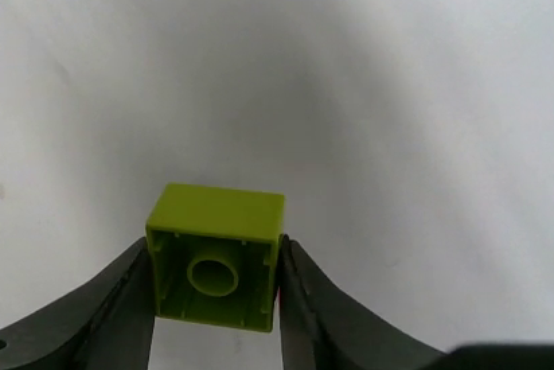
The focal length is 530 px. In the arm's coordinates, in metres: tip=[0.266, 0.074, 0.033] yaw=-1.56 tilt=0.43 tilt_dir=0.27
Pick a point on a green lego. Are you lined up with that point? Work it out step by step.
Green lego: at (211, 237)
Where the gripper would land: (218, 250)
Offset right in the picture ~ 0.000 m
Offset up in the picture ~ 0.011 m
Picture right, in the arm's axes = (cos(yaw), sin(yaw)) = (cos(-1.56), sin(-1.56)) = (0.011, -1.000)
Picture up, in the arm's axes = (-sin(yaw), cos(yaw)) = (1.000, 0.011)
Move = offset right * picture right + offset up * picture up = 0.000 * (0.011, -1.000) + 0.011 * (1.000, 0.011) = (0.011, 0.000) m
Target = tip + move = (0.266, 0.074) + (0.011, 0.000) = (0.277, 0.074) m
Distance to move = sqrt(0.011**2 + 0.000**2) = 0.011 m
Lined up (within 0.02 m)? 0.011 < 0.02, so yes
